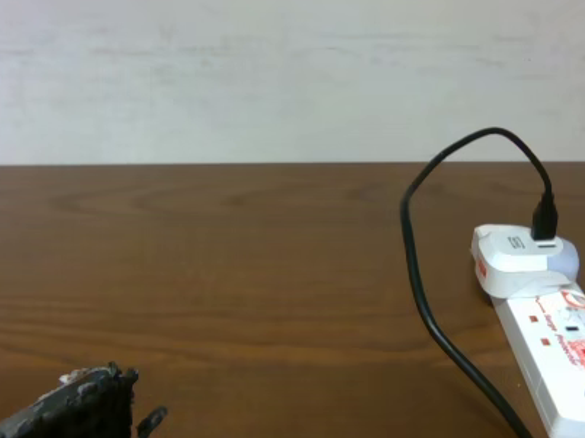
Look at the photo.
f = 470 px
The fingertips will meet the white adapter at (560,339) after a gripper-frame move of 13.3 cm to the right, 11.8 cm down and 18.0 cm forward.
